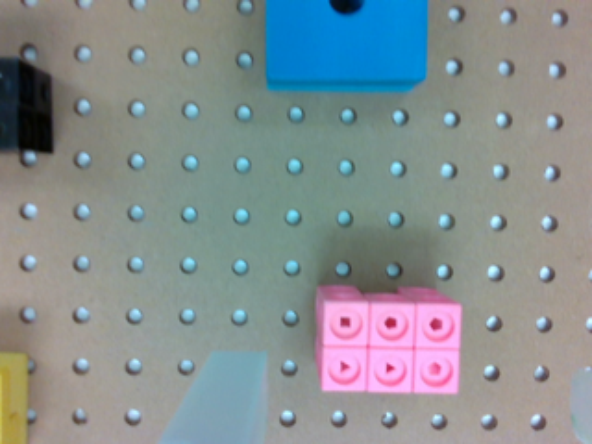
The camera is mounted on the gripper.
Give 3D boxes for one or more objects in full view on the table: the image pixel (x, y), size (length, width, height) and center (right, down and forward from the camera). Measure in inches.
1. pink toy block: [341, 309]; [0.8, 0.8, 1.6]; [0.7, 1.6, 10.3] in

